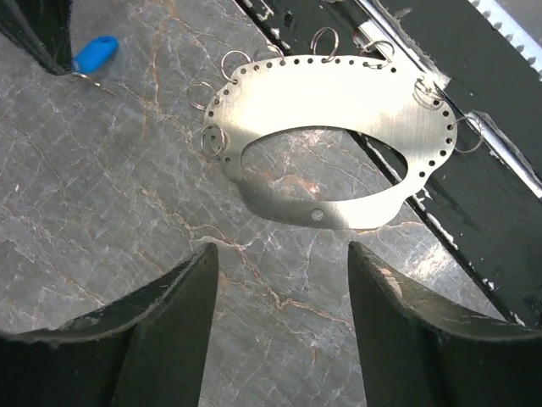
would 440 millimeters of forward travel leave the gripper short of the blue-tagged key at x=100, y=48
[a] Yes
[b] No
[b]
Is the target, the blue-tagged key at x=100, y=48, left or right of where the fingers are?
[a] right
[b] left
[b]
